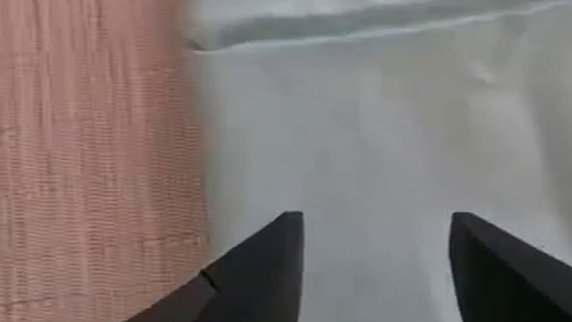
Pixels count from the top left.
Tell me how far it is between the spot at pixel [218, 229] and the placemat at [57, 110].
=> The real-world distance between the spot at pixel [218, 229] and the placemat at [57, 110] is approximately 2.7 inches.
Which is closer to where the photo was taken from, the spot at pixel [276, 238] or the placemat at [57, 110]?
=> Weighing the spot at pixel [276, 238] against the placemat at [57, 110] for camera distance, the nearer is the spot at pixel [276, 238].
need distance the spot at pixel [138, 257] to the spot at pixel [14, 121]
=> The estimated distance from the spot at pixel [14, 121] to the spot at pixel [138, 257] is 2.4 inches.
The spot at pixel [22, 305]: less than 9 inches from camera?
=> Yes.
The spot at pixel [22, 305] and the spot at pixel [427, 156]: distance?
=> In the real scene, the spot at pixel [22, 305] and the spot at pixel [427, 156] are separated by 5.2 inches, point to point.
